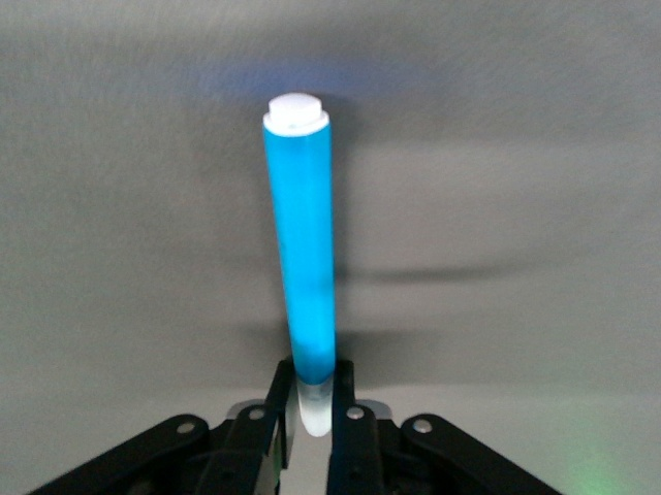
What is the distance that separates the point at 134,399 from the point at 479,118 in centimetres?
18.3

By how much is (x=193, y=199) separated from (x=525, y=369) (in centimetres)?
14.2

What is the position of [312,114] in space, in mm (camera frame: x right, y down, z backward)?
(-5, -30, -88)

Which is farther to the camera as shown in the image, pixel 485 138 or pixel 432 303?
pixel 432 303

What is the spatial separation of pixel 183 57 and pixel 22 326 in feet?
0.425

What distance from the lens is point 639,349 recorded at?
15.3 cm

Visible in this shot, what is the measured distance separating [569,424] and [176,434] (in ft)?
0.569

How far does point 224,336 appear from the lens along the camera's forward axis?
0.155 m

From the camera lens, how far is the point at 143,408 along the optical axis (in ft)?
0.611

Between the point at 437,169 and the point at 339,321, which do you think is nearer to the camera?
the point at 437,169

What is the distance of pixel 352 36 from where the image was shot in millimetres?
92

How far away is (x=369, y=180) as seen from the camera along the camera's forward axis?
114mm

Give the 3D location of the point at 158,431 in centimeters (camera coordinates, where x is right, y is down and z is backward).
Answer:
(-4.9, 5.1, -11.1)

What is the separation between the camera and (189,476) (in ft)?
0.352

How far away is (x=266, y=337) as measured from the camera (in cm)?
15.5

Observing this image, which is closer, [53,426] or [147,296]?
[147,296]

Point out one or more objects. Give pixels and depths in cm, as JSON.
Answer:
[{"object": "blue marker", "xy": [303, 259], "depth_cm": 10.9}]

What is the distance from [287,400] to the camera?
13.6 centimetres
